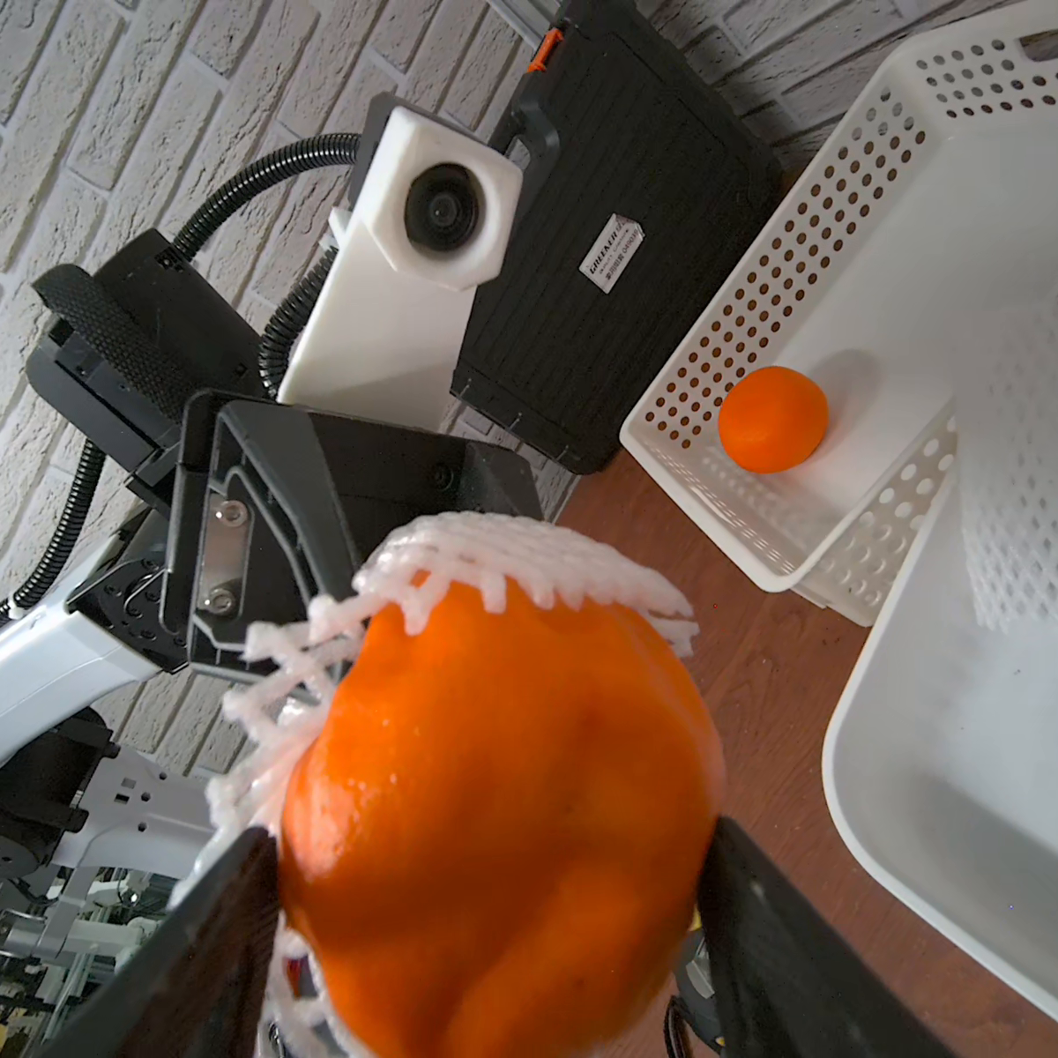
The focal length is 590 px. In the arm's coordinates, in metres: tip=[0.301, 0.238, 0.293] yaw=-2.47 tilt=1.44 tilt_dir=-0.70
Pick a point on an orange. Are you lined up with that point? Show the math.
Orange: at (499, 805)
Spot straight below the gripper: (495, 857)
Error right in the image ≈ 0.019 m
Error up in the image ≈ -0.004 m
Image right, in the arm's axes = (cos(yaw), sin(yaw)) = (cos(-2.47), sin(-2.47)) = (-0.783, -0.622)
Image up, in the arm's axes = (-sin(yaw), cos(yaw)) = (0.622, -0.783)
Move = error right * image right + error up * image up = 0.019 * (-0.783, -0.622) + (-0.004) * (0.622, -0.783) = (-0.017, -0.009) m
Goal = tip + move = (0.301, 0.238) + (-0.017, -0.009) = (0.284, 0.229) m
Distance to move = sqrt((-0.017)^2 + (-0.009)^2) = 0.019 m
Lined up (within 0.02 m)? 0.019 < 0.02, so yes
